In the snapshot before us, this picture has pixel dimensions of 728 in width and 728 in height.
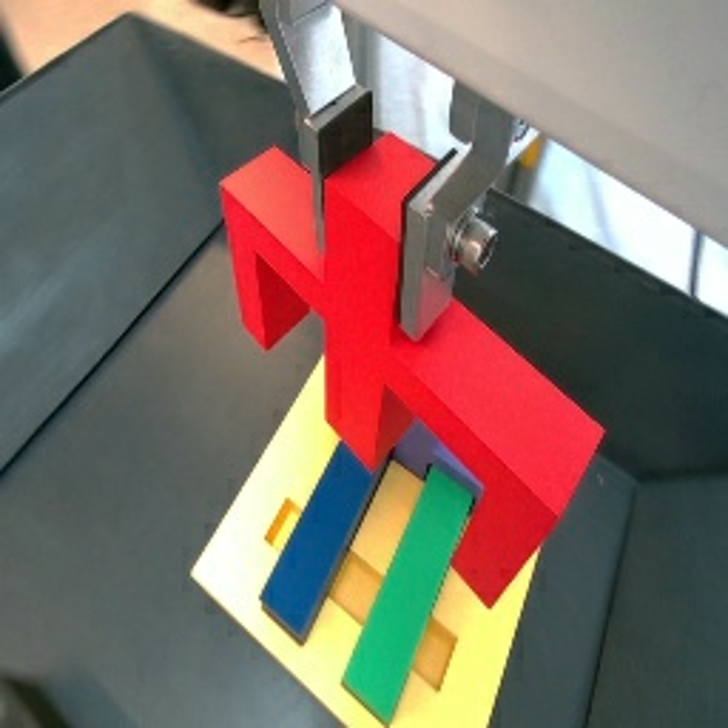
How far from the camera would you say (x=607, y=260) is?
14.29 inches

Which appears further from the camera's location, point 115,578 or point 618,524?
point 618,524

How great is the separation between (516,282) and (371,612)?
0.260 meters

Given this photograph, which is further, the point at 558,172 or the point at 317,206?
the point at 558,172

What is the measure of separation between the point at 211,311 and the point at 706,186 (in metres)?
0.516

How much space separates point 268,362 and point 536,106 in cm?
44.5

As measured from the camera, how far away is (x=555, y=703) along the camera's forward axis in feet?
1.178

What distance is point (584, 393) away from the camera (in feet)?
1.424

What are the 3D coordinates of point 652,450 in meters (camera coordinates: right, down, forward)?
(0.281, 0.062, 0.416)

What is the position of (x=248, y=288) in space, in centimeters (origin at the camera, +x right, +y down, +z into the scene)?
(-5.1, -2.7, 21.0)

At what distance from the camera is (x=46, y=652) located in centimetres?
37.1

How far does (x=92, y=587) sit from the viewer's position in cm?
39.3

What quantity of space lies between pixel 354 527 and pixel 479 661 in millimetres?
116

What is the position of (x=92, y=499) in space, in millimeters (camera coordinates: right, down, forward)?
(-256, 99, 427)

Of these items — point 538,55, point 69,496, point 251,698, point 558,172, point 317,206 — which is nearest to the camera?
point 538,55

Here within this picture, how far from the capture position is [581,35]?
0.062m

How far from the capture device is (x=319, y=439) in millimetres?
399

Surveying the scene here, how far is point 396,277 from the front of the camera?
128 mm

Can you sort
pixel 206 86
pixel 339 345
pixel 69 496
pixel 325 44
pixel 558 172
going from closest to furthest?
pixel 325 44 < pixel 339 345 < pixel 69 496 < pixel 558 172 < pixel 206 86

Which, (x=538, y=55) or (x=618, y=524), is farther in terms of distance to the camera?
(x=618, y=524)

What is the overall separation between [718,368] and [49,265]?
2.055ft

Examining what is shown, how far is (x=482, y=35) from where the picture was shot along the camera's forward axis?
0.238 feet

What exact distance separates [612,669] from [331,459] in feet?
0.861
